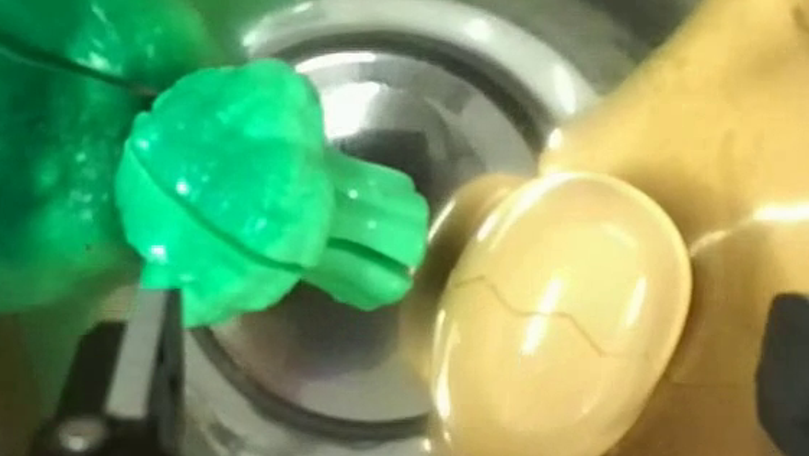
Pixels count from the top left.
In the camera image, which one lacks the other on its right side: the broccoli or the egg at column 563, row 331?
The egg

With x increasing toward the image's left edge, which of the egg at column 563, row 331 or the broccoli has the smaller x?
The egg

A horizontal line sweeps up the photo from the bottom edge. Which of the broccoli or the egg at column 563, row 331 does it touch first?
The egg

